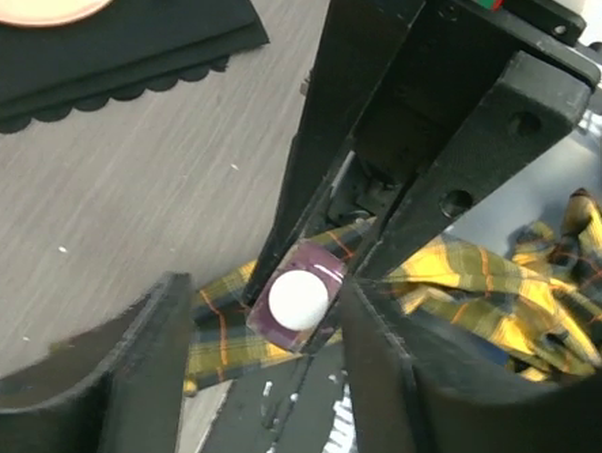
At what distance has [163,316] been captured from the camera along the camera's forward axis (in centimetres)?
10.2

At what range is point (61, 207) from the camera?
1.545 ft

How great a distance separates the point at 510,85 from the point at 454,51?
23 mm

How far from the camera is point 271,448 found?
47.7 cm

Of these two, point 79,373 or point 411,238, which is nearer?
point 79,373

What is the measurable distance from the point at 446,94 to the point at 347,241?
0.36 meters

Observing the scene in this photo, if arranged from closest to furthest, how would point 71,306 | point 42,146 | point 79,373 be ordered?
point 79,373 → point 71,306 → point 42,146

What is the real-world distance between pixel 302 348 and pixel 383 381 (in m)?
0.11

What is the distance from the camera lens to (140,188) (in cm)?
50.4

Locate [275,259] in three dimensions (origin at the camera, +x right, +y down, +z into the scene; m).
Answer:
(-0.009, 0.011, 0.182)

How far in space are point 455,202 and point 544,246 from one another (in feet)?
1.80

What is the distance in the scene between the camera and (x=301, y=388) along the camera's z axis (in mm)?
502

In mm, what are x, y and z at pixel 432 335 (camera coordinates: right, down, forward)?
(23, 19, 96)

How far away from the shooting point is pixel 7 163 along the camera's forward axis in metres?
0.46

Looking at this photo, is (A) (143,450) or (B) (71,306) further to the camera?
(B) (71,306)

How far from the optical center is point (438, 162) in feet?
0.49

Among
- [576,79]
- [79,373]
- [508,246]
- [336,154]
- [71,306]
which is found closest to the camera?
[79,373]

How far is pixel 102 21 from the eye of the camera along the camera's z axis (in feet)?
1.75

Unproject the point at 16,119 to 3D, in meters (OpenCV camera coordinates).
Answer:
(-0.262, -0.099, 0.476)

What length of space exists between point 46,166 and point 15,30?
0.14 meters

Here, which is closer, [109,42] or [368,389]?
[368,389]

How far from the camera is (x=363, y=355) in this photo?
3.87 inches

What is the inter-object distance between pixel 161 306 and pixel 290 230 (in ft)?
0.24
